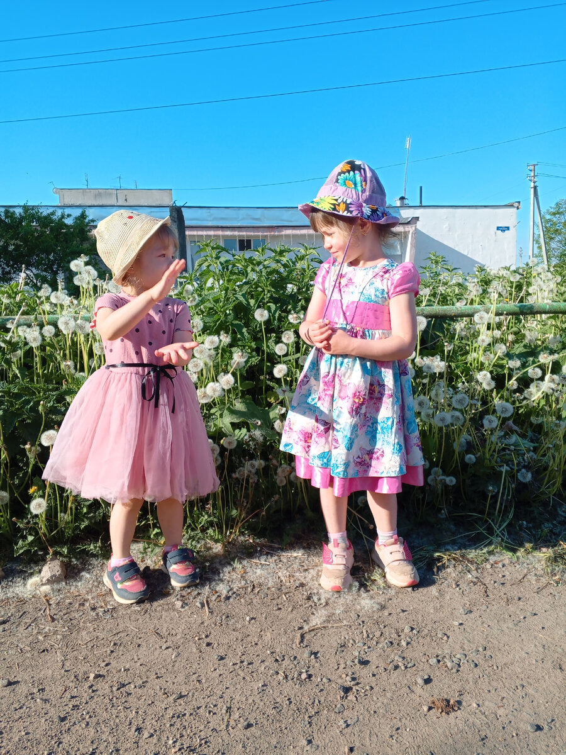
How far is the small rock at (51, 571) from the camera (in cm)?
226.6
